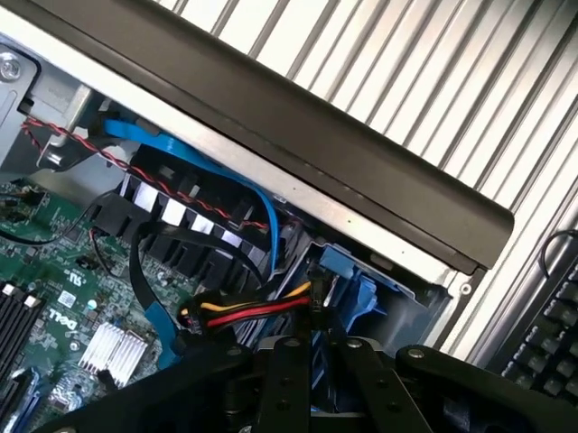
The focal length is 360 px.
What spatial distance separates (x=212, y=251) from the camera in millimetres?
235

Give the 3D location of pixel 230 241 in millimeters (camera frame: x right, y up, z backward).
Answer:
(-38, -14, -232)

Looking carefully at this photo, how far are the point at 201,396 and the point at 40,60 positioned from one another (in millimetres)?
240

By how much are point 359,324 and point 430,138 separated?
19.8 centimetres

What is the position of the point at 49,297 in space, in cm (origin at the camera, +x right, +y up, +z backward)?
(-21.4, -6.9, -31.4)

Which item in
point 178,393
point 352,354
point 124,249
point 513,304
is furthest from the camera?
point 513,304

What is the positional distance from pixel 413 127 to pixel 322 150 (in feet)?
0.688

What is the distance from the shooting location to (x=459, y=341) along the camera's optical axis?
1.124ft

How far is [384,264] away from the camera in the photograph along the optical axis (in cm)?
16.8

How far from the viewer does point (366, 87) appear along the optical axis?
0.329 metres

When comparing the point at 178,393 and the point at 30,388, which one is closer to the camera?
the point at 178,393

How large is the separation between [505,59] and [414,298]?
0.280 metres

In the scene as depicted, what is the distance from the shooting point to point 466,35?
32.7 centimetres

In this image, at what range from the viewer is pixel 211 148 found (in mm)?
157

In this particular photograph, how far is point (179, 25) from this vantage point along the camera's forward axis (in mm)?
157

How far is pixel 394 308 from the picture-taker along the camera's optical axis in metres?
0.213

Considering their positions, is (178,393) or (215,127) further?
(215,127)

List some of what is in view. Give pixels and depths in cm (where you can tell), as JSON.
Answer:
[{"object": "disk", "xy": [357, 284], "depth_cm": 20.6}, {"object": "blue data cable", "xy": [181, 149]}]
